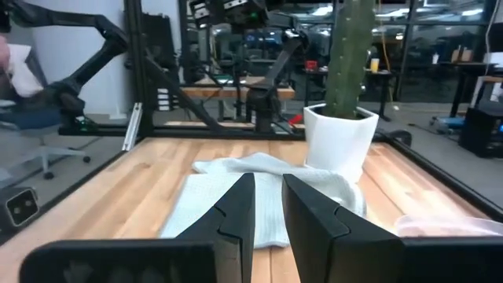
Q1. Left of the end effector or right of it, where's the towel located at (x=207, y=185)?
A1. left

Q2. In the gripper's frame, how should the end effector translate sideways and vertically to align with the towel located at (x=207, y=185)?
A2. left: 9.1 centimeters, down: 19.0 centimeters

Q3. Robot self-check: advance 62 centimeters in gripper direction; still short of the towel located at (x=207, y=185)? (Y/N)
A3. N

